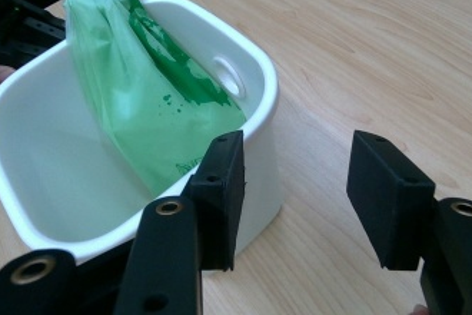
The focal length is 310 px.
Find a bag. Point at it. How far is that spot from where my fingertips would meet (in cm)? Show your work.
Where the fingertips would meet: at (291, 161), depth ~ 11.2 cm
Bag: at (142, 108), depth ~ 17.5 cm
Forward = object depth - fingertip depth = 17.5 - 11.2 = 6.3 cm
Right of the fingertips ~ -7.9 cm
Down from the fingertips ~ -2.6 cm
Distance = sqrt(forward**2 + right**2 + down**2) = sqrt(6.3**2 + (-7.9)**2 + (-2.6)**2) = 10.4 cm
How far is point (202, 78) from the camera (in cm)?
18.7
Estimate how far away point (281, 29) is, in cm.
38.3
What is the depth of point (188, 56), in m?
0.19
